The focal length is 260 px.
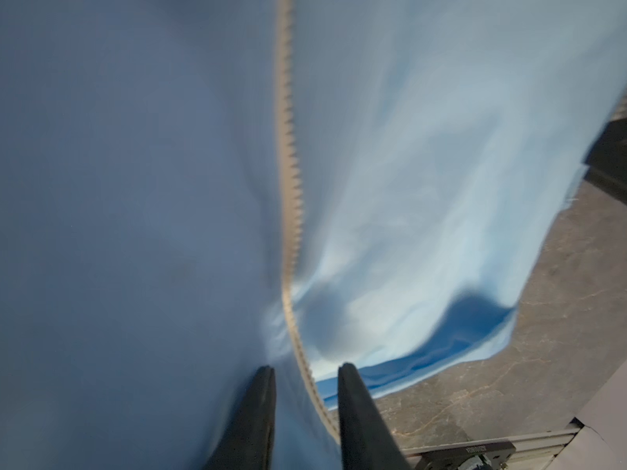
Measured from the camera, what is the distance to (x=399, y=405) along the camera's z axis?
0.28 m

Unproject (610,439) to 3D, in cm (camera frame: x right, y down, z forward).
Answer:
(52.3, 33.9, 49.7)

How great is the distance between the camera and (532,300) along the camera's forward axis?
28.4cm

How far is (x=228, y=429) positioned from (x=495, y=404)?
16.61 inches

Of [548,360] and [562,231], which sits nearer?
[562,231]

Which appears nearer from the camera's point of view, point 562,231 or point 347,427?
point 347,427

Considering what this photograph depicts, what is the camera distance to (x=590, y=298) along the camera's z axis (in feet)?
1.07

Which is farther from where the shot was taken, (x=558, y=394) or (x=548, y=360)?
(x=558, y=394)

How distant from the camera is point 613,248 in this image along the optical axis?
0.30 m

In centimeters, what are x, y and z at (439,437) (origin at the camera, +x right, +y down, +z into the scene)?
(15.7, 23.9, 34.4)

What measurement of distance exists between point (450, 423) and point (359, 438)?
355 mm

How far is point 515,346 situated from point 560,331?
75 mm

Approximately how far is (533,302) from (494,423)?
205 millimetres

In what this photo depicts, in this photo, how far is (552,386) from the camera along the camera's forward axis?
39.9 centimetres

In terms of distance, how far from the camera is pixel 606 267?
310 mm

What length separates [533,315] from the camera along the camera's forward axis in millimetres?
297

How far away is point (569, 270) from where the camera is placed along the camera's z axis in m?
0.28

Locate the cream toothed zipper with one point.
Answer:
(289, 163)
